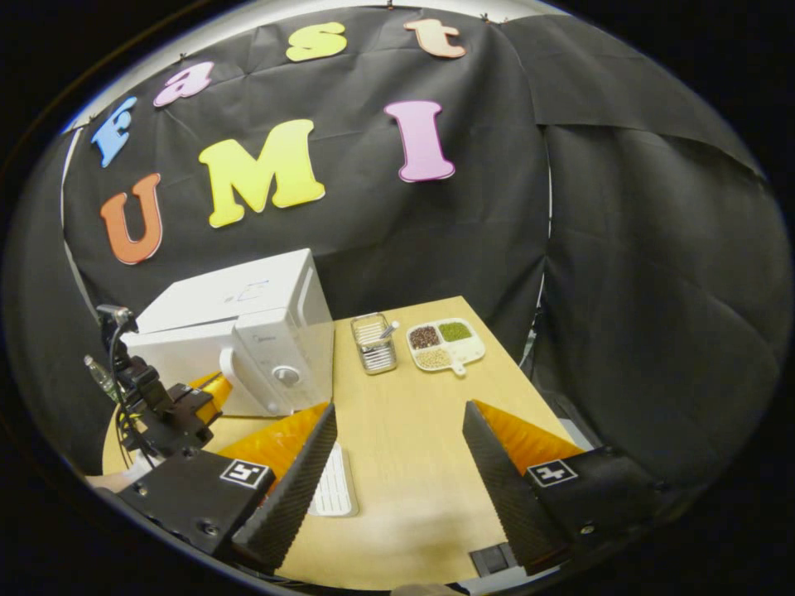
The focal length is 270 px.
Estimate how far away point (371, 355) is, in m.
0.522
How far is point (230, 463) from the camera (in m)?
0.065
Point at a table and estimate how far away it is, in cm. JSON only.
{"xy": [406, 447], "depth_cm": 36.6}
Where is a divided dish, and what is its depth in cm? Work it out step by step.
Location: (445, 343)
Edges: (411, 355), (483, 341)
Apparent size = √((483 - 411)² + (355 - 341)²) = 73 px
Real size ≈ 16.3 cm
Depth = focal length × real size / apparent size = 270 × 16.3 / 73 = 60.3 cm
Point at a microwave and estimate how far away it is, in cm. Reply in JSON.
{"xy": [248, 340], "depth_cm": 33.4}
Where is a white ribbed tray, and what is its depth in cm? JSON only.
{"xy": [334, 484], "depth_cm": 29.8}
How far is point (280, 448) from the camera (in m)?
0.093
